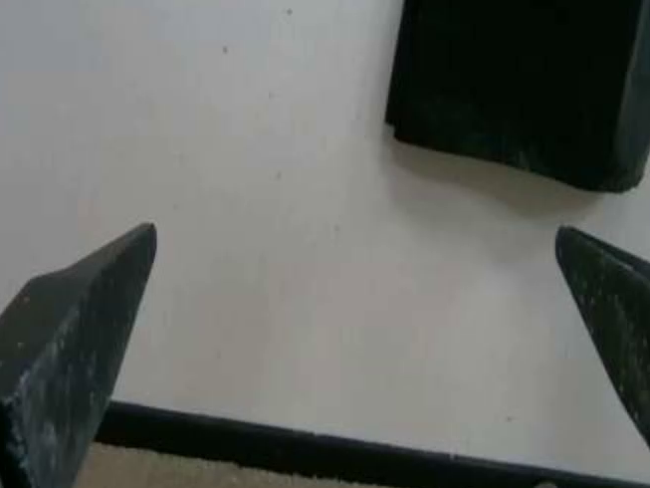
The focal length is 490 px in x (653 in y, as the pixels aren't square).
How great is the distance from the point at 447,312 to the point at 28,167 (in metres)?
0.50

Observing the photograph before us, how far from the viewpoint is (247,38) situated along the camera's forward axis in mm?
485

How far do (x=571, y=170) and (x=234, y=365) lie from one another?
1.407 feet

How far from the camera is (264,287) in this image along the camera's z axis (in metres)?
0.59

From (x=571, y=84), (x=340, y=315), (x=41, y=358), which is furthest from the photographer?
(x=340, y=315)

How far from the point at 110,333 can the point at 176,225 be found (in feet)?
1.56

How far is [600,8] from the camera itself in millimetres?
444

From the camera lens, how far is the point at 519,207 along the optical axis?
1.833 feet

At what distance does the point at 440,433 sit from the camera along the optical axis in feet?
2.23

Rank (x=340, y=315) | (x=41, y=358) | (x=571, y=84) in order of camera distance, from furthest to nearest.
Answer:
(x=340, y=315) → (x=571, y=84) → (x=41, y=358)

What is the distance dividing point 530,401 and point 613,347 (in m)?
0.62

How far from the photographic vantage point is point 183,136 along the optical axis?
0.52 metres

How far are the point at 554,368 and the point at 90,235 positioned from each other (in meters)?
0.59

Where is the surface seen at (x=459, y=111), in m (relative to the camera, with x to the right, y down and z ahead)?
(0.134, -0.100, 0.488)

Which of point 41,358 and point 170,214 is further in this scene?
point 170,214

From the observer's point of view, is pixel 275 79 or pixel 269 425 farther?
pixel 269 425

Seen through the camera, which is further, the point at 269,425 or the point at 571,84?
the point at 269,425

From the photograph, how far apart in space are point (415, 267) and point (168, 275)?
0.969 ft

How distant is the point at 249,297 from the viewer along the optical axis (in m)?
0.59

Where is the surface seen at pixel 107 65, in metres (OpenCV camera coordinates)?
(-0.223, -0.137, 0.489)

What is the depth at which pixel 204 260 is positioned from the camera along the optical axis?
574 mm

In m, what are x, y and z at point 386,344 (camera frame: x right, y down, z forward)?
(0.078, 0.096, 0.623)

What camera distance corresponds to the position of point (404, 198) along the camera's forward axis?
0.55 meters
